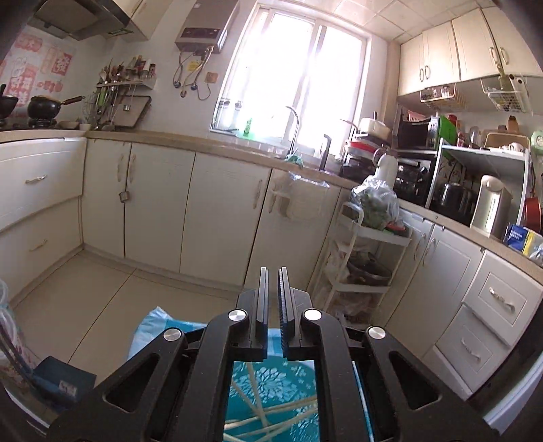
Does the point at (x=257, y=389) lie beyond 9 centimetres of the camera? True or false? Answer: True
